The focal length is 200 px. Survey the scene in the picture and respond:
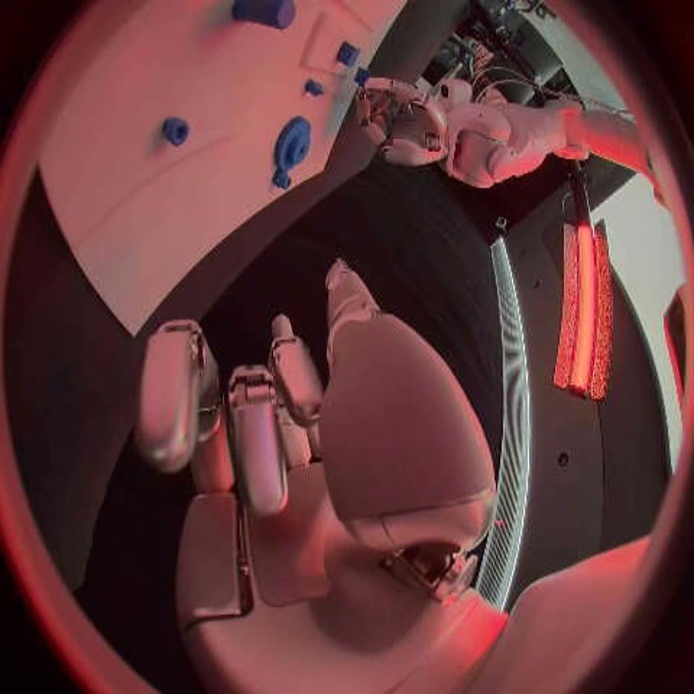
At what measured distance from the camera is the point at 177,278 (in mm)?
160

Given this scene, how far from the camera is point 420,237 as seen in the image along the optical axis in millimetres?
1146

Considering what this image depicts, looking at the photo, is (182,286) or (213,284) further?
(213,284)

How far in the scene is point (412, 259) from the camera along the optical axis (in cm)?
102.9

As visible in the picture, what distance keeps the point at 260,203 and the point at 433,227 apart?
1.451m

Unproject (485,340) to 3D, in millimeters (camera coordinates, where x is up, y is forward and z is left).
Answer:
(37, 1201, -1045)

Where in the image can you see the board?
(161, 190)

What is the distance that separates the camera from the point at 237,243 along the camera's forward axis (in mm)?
252

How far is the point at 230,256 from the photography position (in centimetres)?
25.5

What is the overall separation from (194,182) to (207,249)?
0.275ft

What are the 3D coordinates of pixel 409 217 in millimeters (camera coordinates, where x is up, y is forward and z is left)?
(708, 1170, -458)

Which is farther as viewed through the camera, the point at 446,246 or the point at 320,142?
the point at 446,246

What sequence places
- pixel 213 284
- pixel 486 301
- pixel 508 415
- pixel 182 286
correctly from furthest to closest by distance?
pixel 486 301, pixel 508 415, pixel 213 284, pixel 182 286

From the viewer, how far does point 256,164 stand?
171mm

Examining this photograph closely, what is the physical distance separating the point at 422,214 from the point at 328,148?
1.278 m

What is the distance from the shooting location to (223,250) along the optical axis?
22.7cm

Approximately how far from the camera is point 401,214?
1.124 metres

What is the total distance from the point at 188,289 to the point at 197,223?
3.21 inches
